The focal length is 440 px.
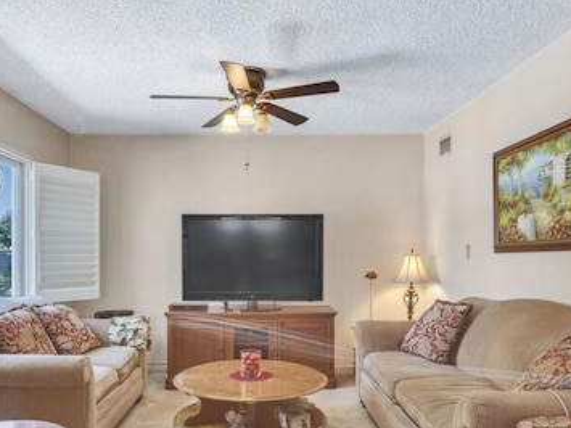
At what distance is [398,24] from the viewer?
2.57 meters

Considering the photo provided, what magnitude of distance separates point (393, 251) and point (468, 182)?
1136mm

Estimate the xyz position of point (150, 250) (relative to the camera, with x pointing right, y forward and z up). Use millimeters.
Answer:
(-1425, 4472, -392)

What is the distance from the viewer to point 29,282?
3639 millimetres

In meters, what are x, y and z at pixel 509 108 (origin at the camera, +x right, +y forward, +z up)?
(1.55, 3.32, 0.71)

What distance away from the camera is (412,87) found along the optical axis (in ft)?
11.5

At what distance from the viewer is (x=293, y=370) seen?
2923 millimetres

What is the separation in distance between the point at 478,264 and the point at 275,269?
177 cm

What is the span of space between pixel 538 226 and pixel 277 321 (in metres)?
2.17

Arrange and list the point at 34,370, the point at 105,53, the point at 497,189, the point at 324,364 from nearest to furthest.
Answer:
the point at 34,370, the point at 105,53, the point at 497,189, the point at 324,364

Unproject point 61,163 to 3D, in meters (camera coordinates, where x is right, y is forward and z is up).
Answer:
(-2.26, 4.34, 0.49)

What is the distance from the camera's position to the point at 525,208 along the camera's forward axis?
302 cm

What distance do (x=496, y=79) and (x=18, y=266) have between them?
13.4 feet

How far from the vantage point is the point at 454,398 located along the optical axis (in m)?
2.28

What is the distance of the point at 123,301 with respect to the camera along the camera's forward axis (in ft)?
14.4

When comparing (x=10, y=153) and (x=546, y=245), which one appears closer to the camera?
(x=546, y=245)

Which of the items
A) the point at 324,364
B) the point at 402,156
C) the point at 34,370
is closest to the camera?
the point at 34,370

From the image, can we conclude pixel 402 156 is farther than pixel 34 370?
Yes

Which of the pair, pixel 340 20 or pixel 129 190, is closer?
pixel 340 20

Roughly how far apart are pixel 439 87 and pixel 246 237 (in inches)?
81.6

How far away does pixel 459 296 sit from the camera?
155 inches

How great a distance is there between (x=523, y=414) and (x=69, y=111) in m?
3.88

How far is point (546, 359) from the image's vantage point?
214 cm
